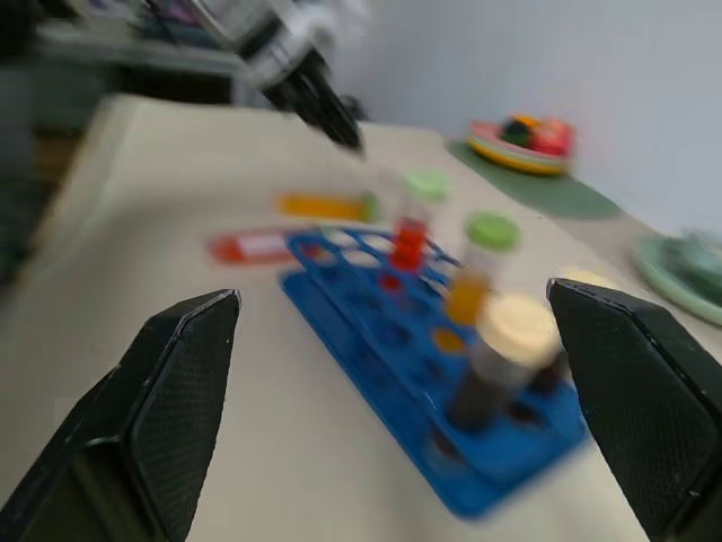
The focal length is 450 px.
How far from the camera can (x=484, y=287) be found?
294 mm

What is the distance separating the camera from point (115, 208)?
1.442 ft

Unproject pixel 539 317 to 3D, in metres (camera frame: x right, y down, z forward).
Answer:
(0.082, 0.023, 0.201)

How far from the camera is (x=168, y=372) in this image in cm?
6.5

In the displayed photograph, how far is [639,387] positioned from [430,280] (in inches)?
11.17

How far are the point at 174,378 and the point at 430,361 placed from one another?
0.739ft

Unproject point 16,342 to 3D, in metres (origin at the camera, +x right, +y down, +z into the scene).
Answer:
(-0.215, 0.048, 0.279)

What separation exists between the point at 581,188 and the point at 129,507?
0.851 m

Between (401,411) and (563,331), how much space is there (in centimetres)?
20.2

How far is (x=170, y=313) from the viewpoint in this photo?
0.251ft

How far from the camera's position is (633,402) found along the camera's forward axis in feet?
0.236

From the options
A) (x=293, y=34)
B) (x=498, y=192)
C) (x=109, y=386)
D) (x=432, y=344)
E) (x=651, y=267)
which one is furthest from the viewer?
(x=498, y=192)

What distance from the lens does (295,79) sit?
0.367 m

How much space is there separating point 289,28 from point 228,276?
204 mm

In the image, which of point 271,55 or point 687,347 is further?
point 271,55

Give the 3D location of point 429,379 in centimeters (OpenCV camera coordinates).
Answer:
(4.3, 6.7, 26.7)

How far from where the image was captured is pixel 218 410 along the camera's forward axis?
0.084 meters

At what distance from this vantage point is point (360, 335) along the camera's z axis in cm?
29.5

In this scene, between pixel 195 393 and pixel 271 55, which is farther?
pixel 271 55

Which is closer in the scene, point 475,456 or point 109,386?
point 109,386

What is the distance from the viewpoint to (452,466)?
24.8 cm

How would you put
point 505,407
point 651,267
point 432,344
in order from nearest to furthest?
point 505,407 < point 432,344 < point 651,267

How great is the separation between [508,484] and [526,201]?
0.509 metres
